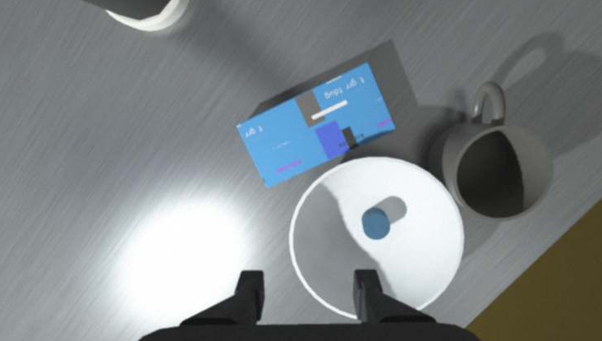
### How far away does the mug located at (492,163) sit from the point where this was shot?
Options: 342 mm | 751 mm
342 mm

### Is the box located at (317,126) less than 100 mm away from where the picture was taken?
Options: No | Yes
No

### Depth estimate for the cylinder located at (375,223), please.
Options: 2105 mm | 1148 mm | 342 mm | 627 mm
342 mm

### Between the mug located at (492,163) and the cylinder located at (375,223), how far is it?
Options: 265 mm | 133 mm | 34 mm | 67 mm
133 mm

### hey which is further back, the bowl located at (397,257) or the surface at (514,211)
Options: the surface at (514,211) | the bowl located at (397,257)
the bowl located at (397,257)

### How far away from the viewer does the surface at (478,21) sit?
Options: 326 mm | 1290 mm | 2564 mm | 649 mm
326 mm

